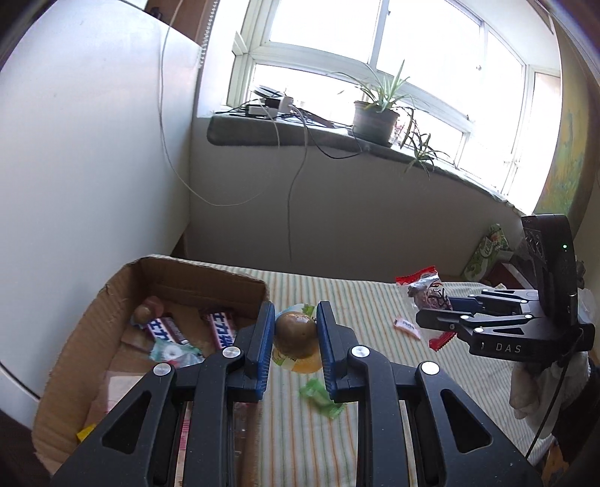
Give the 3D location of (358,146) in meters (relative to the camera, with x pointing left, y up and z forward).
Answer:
(-0.167, 0.273, 0.555)

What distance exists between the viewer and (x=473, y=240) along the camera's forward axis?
0.788 meters

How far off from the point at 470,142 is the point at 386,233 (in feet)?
4.616

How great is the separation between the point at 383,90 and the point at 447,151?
1166mm

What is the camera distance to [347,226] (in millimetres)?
679

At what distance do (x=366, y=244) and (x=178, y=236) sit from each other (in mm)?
562

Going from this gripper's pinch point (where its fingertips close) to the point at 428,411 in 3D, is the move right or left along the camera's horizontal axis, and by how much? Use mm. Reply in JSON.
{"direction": "right", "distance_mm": 39}

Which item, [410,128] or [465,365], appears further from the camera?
[410,128]

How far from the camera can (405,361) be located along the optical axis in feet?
0.798

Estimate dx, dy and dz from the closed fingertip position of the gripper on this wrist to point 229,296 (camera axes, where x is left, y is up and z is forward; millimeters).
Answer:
(74, -18, 115)

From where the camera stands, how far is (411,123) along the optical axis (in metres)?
0.480

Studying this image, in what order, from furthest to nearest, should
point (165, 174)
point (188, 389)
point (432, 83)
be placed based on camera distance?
point (432, 83) → point (165, 174) → point (188, 389)

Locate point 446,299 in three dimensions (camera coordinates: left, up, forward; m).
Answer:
(-0.142, -0.047, 0.181)

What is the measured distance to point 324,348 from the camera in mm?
86

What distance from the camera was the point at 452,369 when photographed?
233mm

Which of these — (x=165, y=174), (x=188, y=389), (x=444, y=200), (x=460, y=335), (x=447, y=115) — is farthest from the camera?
(x=447, y=115)

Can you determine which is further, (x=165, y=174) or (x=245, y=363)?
(x=165, y=174)

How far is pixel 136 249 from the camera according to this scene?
0.333 meters

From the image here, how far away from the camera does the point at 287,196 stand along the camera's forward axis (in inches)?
24.24

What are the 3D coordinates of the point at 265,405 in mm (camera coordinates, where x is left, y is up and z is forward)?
(28, -147, 179)

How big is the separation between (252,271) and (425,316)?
240 millimetres

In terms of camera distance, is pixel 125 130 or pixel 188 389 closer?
pixel 188 389

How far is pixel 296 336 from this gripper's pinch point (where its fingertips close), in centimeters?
2.8

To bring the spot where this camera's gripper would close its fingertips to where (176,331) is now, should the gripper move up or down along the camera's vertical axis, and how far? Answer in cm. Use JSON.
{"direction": "down", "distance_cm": 4.6}

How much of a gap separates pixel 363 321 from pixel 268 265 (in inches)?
18.79

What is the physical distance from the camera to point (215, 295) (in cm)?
24.8

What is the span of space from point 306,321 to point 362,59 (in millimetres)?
1477
